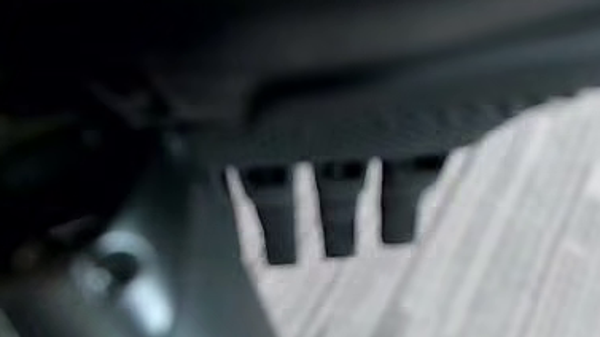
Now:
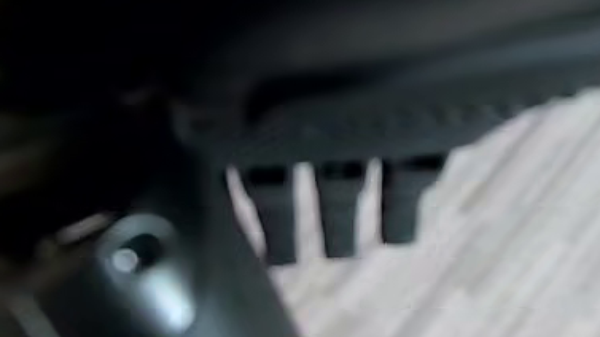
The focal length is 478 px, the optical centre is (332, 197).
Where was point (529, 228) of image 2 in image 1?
hidden
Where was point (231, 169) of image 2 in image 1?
on the gripper
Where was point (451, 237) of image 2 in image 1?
hidden
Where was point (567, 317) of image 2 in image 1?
[373, 274]
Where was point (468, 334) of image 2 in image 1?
[286, 306]
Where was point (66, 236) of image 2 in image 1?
on the gripper
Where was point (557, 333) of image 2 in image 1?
[366, 290]
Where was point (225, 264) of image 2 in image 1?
on the gripper
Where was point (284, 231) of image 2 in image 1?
on the gripper
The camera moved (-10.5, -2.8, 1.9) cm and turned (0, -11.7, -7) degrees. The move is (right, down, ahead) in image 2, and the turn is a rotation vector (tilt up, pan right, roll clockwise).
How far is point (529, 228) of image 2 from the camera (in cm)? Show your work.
Match in image 1: hidden, so can't triangulate
Estimated depth ≈ 56.2 cm
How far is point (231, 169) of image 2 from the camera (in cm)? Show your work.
Match in image 1: it moves with the camera, so can't triangulate
Estimated depth ≈ 7.4 cm
